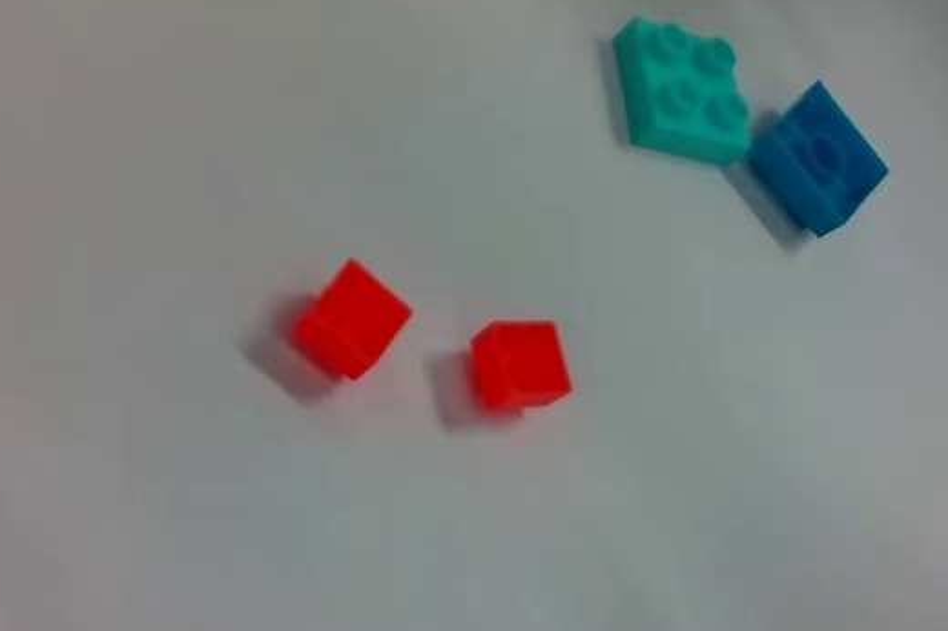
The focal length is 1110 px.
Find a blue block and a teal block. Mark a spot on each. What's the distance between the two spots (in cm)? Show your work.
Blue block: pixel (812, 157), depth ~ 29.3 cm
Teal block: pixel (686, 108), depth ~ 27.0 cm
Difference in the image plane ~ 3.8 cm
Depth difference = 29.3 - 27.0 = 2.3 cm
Distance = sqrt(difference in the image plane**2 + depth difference**2) = sqrt(3.8**2 + 2.3**2) = 4.4 cm
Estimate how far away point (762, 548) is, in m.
0.253
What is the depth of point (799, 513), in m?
0.262
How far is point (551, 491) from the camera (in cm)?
22.9
